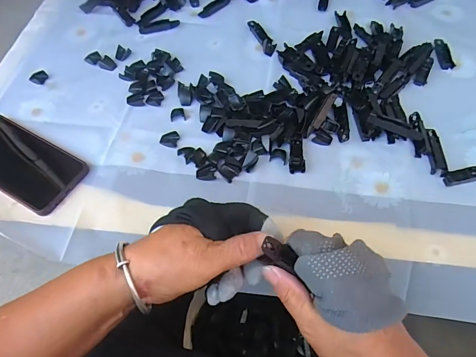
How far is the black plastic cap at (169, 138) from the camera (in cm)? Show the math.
Edges: (160, 139), (179, 139)
Real size ≈ 2.5 cm
Size in pixels = 179 - 160 = 19 px
Focal length ≈ 350 px
Distance from the camera = focal length · real size / size in pixels = 350 · 2.5 / 19 = 46.1 cm
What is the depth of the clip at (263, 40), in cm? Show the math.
Edges: (247, 21), (273, 53)
Real size ≈ 6.3 cm
Size in pixels = √((273 - 247)² + (53 - 21)²) = 41 px
Distance from the camera = focal length · real size / size in pixels = 350 · 6.3 / 41 = 53.8 cm
